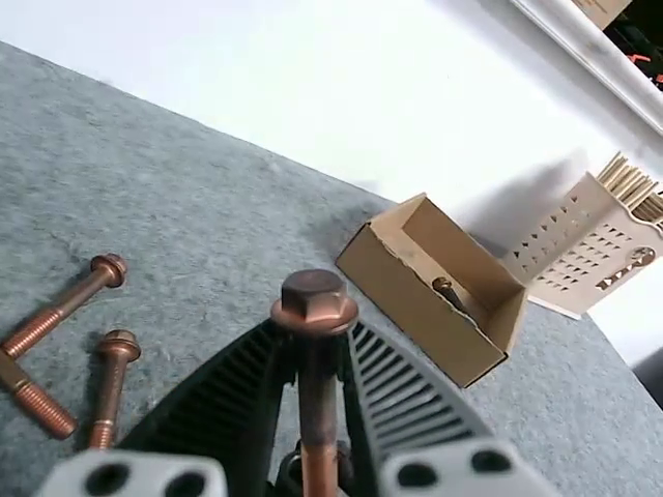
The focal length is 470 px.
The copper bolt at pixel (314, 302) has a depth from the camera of 0.10 meters.
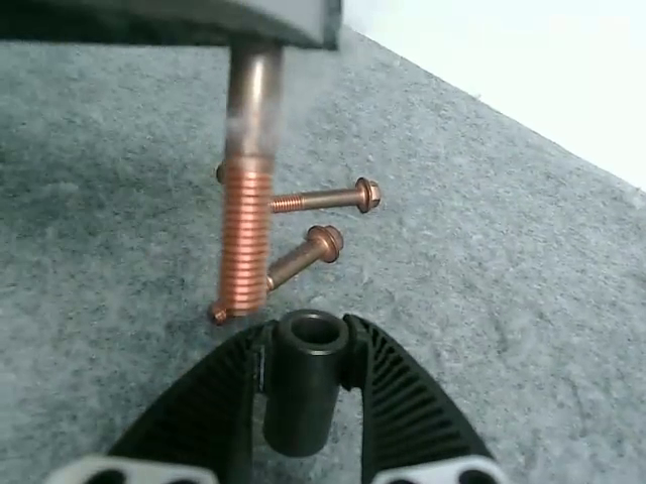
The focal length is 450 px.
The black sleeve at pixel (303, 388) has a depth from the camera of 0.11 meters.
